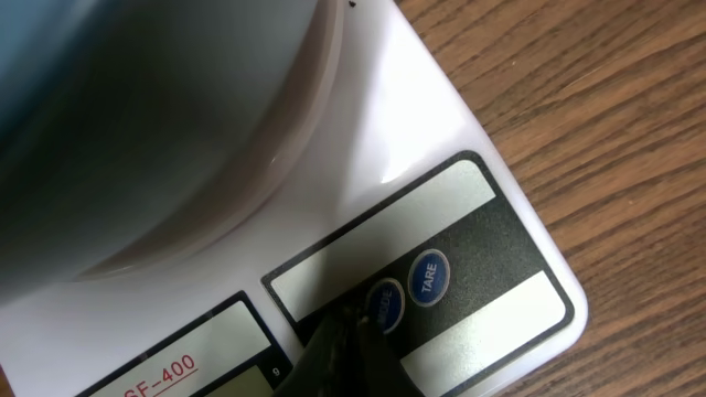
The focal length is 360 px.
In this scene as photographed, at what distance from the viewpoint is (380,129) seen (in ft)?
0.318

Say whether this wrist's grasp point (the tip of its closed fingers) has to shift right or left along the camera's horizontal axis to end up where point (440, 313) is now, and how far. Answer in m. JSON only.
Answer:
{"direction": "right", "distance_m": 0.024}

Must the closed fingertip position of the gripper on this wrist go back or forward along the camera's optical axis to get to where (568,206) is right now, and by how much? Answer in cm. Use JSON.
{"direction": "forward", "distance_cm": 1.8}

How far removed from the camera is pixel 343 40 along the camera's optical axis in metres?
0.099

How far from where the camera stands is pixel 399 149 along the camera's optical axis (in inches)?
3.80

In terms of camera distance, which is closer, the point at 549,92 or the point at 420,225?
the point at 420,225

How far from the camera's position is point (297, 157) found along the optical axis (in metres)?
0.099

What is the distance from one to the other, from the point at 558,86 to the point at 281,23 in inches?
3.51

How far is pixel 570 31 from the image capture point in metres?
0.117

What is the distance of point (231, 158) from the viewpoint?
100 mm

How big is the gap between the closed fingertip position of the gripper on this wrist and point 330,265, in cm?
1.7

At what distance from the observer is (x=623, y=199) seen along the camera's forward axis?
112 millimetres

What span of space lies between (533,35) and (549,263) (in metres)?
0.075

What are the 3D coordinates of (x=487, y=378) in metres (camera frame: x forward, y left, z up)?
(0.098, -0.036, -0.049)

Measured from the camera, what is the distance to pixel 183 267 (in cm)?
9.9

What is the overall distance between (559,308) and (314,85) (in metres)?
0.090

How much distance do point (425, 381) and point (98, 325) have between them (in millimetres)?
92

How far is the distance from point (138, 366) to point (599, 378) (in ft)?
0.445

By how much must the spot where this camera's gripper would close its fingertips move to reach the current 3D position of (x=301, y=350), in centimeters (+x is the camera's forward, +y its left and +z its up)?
(0.2, 1.3, -0.7)

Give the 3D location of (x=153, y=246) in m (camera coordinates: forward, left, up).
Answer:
(0.107, 0.060, -0.014)

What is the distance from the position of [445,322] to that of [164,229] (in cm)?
8.4

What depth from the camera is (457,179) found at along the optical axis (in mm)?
96

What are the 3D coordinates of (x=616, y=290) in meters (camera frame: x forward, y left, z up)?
(0.110, -0.081, -0.028)
